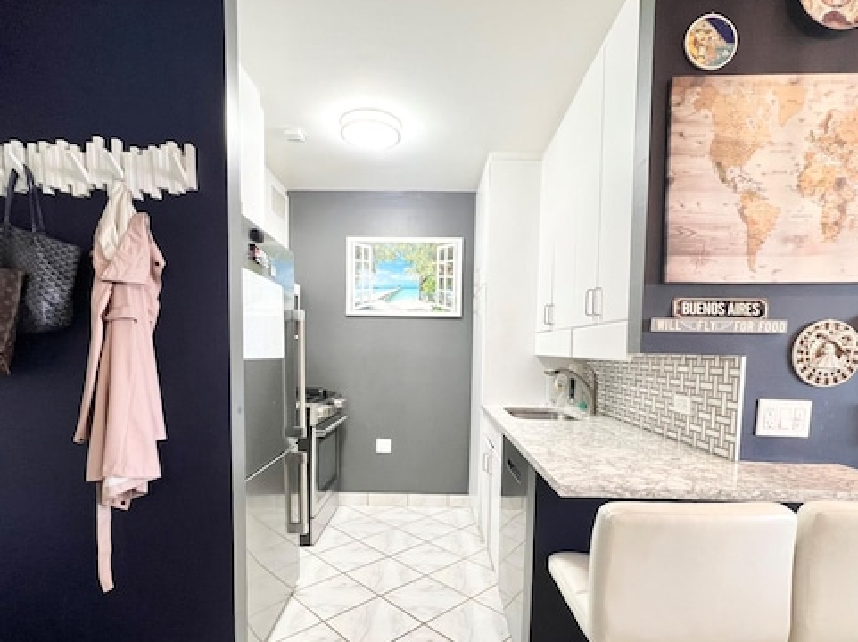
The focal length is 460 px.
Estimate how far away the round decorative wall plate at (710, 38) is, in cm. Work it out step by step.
Edges: (710, 13), (710, 71)
Real span ≈ 18.5 cm
Span in pixels = 71 - 13 = 58 px
Depth = focal length * real span / span in pixels = 460 * 18.5 / 58 = 146.7 cm
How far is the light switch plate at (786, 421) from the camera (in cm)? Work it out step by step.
Edges: (755, 418), (811, 418)
Real span ≈ 18.8 cm
Span in pixels = 811 - 755 = 56 px
Depth = focal length * real span / span in pixels = 460 * 18.8 / 56 = 154.4 cm
